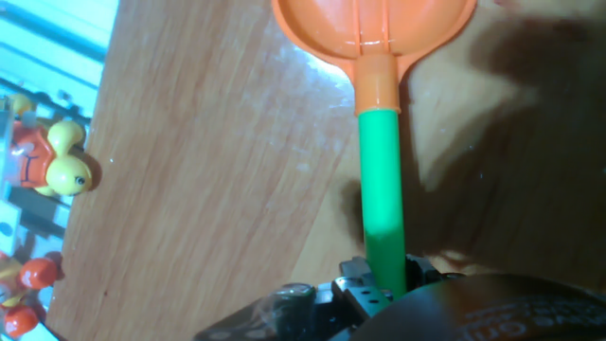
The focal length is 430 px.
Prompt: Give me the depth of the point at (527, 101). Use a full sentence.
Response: Relative to the camera, the point at (527, 101) sits at a depth of 9.3 inches.

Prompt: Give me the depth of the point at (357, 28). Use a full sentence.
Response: Relative to the camera, the point at (357, 28) sits at a depth of 8.2 inches.

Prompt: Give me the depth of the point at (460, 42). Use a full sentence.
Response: Relative to the camera, the point at (460, 42) sits at a depth of 9.2 inches.

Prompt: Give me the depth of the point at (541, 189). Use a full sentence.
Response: Relative to the camera, the point at (541, 189) sits at a depth of 9.7 inches.

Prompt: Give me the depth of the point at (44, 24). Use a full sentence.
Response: Relative to the camera, the point at (44, 24) sits at a depth of 11.1 inches.

